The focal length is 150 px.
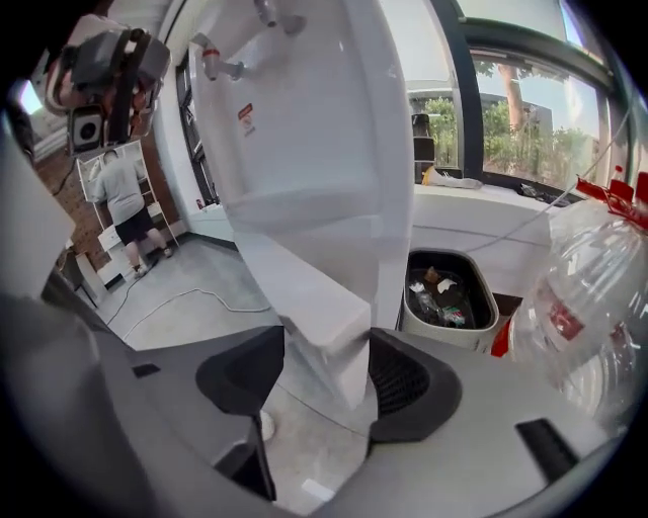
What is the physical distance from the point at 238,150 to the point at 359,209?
219mm

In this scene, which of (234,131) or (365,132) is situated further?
(234,131)

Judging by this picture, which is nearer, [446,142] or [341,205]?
[341,205]

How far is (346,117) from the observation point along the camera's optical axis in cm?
11.3

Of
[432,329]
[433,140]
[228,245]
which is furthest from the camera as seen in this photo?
[228,245]

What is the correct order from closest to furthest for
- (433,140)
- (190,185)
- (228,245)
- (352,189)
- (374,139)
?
(374,139)
(352,189)
(433,140)
(228,245)
(190,185)

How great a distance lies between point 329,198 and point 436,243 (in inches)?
15.53

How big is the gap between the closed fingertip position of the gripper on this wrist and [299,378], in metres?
0.439

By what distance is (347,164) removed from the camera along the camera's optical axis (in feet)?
0.443

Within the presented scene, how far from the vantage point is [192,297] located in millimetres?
757

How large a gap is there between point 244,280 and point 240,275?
8.4 centimetres

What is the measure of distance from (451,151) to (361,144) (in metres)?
0.657

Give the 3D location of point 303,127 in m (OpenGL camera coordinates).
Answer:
(-0.024, 0.139, -0.138)

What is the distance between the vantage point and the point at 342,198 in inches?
6.01

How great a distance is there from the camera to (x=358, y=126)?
111 millimetres

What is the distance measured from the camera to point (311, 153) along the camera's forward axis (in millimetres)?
147

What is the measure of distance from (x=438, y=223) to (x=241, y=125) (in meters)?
0.485

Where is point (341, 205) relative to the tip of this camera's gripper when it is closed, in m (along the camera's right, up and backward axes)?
(0.025, 0.105, -0.051)

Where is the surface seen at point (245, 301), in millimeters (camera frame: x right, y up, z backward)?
(-388, -229, -685)

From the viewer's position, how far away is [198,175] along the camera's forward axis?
158.4 cm

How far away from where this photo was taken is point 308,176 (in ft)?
0.536

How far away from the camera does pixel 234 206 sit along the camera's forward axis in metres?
0.249

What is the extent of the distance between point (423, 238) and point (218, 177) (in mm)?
519

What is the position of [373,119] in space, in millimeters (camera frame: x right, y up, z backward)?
(41, 115, -102)

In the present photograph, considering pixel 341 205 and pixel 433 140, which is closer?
pixel 341 205

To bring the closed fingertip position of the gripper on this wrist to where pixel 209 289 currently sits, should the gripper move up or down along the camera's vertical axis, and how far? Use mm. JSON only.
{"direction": "down", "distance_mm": 160}

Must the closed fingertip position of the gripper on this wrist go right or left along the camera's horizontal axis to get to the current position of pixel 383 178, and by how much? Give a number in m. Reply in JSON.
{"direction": "right", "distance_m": 0.059}
